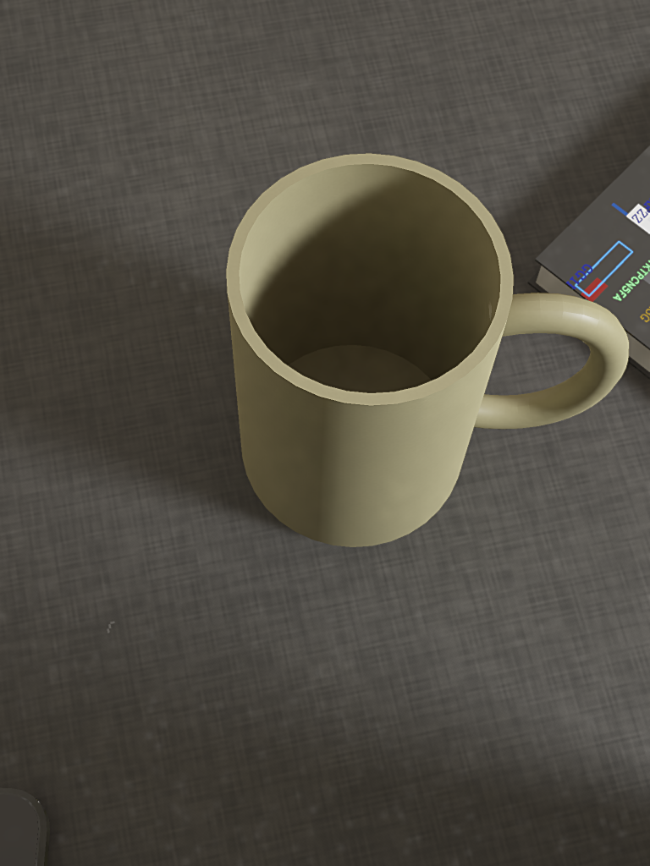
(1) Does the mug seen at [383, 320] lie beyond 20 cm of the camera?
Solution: yes
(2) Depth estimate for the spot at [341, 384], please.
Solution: 41.7 cm
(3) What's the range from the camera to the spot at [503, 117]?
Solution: 46.2 cm
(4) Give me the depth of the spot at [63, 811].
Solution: 37.0 cm
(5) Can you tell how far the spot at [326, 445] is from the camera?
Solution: 33.3 cm
